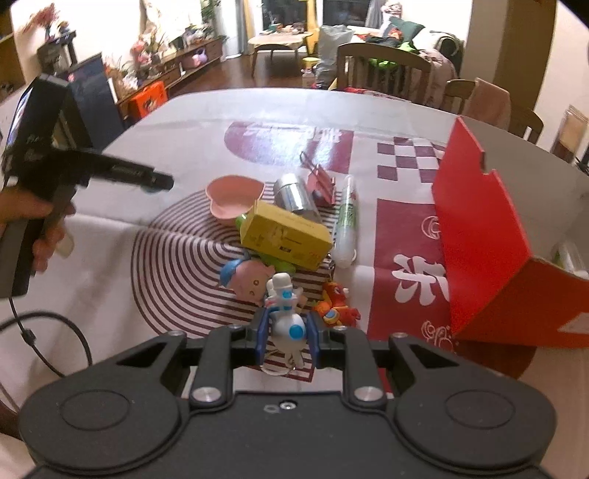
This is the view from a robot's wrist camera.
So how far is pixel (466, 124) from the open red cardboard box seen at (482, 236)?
Roughly 15.0 centimetres.
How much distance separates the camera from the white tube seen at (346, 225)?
About 26.0 centimetres from the camera.
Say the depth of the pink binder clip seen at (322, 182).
The pink binder clip seen at (322, 182) sits about 30.3 centimetres away.
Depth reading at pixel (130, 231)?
Roughly 28.6 centimetres from the viewpoint.
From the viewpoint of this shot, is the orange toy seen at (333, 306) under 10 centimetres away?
No
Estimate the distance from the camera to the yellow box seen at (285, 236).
I'd say 21.7 centimetres.
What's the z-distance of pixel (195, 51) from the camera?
That's 287.0 centimetres.
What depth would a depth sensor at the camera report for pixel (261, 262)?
Roughly 22.6 centimetres from the viewpoint.
